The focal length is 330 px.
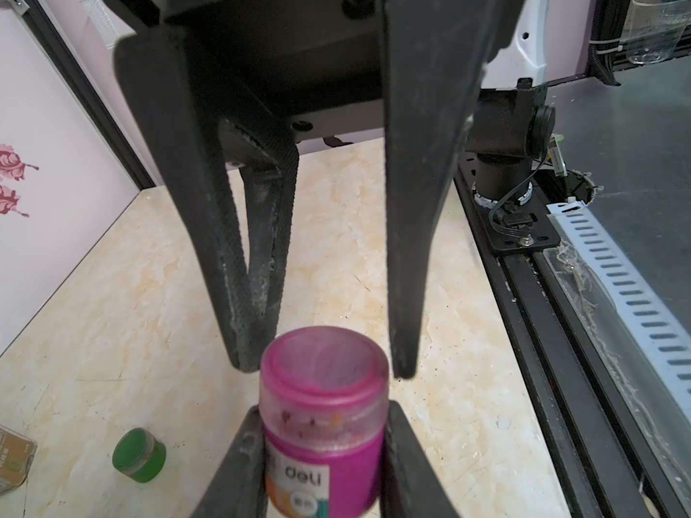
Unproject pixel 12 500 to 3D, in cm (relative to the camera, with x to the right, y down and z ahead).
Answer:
(-33.7, 22.8, 31.5)

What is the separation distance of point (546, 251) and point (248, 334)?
1.293ft

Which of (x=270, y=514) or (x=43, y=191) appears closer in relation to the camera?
(x=270, y=514)

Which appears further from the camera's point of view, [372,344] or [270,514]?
[270,514]

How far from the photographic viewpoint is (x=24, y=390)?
0.409 meters

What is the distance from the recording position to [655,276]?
0.345 m

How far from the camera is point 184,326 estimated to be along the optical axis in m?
0.428

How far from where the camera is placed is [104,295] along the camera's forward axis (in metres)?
0.512

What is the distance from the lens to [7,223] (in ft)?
1.696

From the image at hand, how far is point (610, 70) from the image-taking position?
24.73 inches

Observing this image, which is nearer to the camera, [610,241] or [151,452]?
[151,452]

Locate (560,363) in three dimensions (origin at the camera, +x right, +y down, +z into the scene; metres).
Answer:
(0.186, 0.084, 0.309)

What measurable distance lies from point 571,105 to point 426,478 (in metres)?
0.708

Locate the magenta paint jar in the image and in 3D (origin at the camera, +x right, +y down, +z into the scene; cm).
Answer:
[322,464], at (-0.6, 4.3, 7.6)

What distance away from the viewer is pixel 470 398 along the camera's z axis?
11.84 inches

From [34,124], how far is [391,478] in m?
0.843

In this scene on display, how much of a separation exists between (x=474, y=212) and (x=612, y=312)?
0.596 ft

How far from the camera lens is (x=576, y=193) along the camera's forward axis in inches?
17.23
